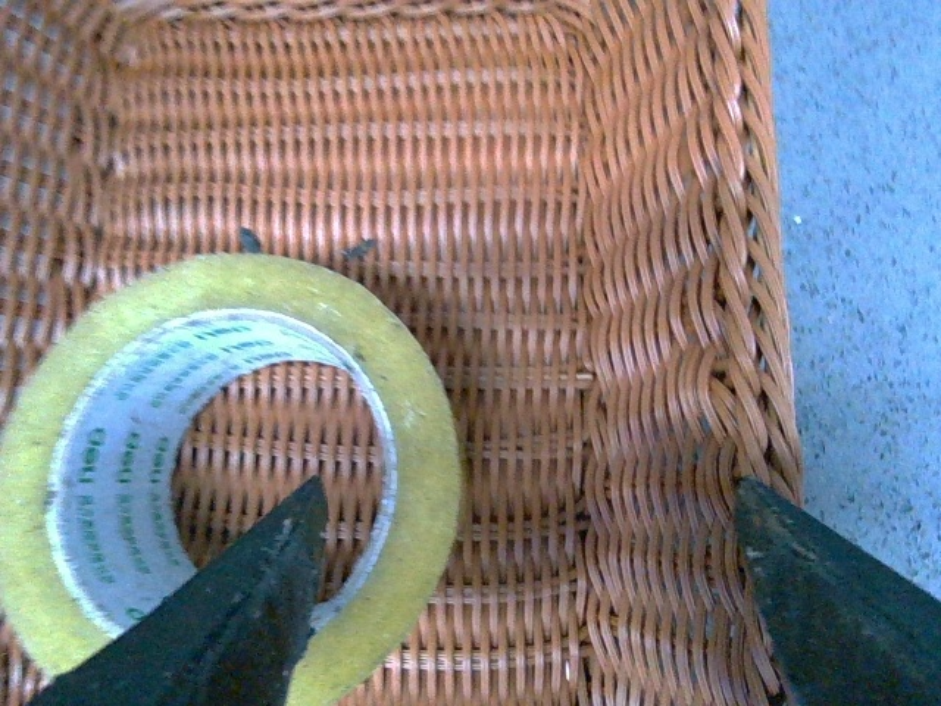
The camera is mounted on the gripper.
[request] If someone accidentally deleted half the image and the tape at (93, 555) survived, which half went, right or left?
[A] right
[B] left
[reply] A
[request] If the tape at (93, 555) were pushed sideways toward the image's middle, would it go right or left?
[A] right
[B] left
[reply] A
